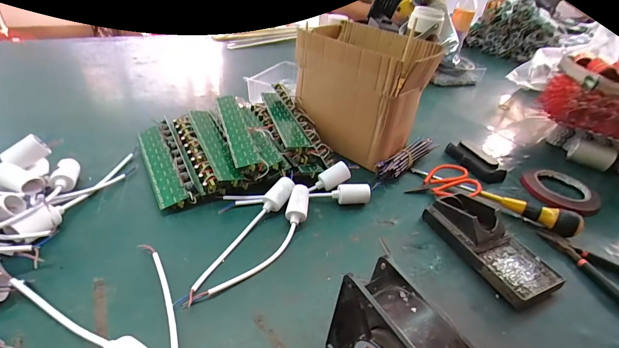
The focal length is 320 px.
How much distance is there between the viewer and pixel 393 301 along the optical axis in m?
0.229

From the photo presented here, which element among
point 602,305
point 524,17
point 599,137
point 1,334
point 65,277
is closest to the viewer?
point 1,334

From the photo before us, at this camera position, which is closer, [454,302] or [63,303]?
[63,303]

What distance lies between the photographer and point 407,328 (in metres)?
0.207

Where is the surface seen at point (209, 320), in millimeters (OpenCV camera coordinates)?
(-98, 144, 319)

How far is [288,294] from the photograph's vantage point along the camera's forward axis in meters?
0.348

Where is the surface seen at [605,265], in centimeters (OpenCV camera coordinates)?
(37.5, 11.6, 41.0)

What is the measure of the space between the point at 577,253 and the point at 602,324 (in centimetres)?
10.4

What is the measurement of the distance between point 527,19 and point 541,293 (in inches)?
51.31

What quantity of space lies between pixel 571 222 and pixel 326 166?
347mm

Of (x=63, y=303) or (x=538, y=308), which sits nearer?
(x=63, y=303)

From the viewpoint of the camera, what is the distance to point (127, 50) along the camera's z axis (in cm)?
89.8

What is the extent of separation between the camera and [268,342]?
0.306m

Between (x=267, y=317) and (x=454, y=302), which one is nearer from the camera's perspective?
(x=267, y=317)

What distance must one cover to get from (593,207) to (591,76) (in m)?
0.256

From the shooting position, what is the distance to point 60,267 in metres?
0.348

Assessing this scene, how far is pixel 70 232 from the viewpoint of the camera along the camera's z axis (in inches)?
15.14

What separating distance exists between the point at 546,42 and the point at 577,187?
975mm

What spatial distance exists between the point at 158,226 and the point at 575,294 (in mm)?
512

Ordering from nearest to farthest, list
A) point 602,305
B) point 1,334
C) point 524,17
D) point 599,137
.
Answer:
1. point 1,334
2. point 602,305
3. point 599,137
4. point 524,17

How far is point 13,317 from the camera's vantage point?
30.0 centimetres

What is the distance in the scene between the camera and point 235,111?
548mm

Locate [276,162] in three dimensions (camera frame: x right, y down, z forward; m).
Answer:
(-0.048, -0.017, 0.464)
